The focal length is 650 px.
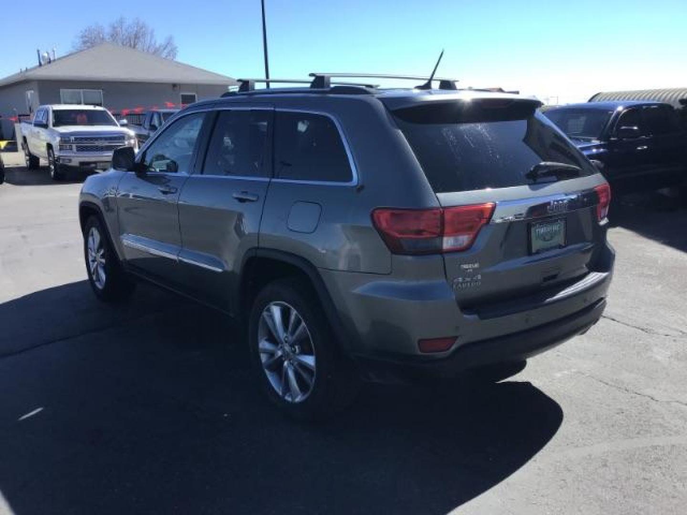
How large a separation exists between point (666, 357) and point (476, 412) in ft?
5.79

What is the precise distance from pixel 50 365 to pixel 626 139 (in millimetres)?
8519

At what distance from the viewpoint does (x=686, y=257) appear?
24.9ft

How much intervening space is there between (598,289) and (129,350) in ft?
11.3

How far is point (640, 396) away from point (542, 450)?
1050 mm

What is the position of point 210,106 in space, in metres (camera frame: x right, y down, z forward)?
(-0.97, -1.10, 4.72)

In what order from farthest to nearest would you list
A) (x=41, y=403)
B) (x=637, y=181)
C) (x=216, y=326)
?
(x=637, y=181) > (x=216, y=326) > (x=41, y=403)

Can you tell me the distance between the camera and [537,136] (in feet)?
12.8

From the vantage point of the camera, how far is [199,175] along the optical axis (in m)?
4.57

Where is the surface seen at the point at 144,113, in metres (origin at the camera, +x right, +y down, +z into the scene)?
(-7.39, -5.34, 24.03)

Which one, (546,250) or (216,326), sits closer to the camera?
(546,250)

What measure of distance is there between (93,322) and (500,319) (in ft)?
12.7

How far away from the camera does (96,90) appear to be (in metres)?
32.9

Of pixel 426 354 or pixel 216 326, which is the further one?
pixel 216 326

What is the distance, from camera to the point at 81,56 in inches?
1348

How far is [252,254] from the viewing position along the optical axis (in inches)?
154

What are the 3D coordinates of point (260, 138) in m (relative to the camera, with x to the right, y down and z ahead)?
(-0.54, -0.77, 4.19)

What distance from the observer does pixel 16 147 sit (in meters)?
29.9

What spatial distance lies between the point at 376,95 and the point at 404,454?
77.4 inches

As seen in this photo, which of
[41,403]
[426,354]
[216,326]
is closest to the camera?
[426,354]

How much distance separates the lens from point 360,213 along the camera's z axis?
3258 millimetres

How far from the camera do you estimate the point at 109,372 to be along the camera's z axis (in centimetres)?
461

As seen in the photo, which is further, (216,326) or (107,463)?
(216,326)
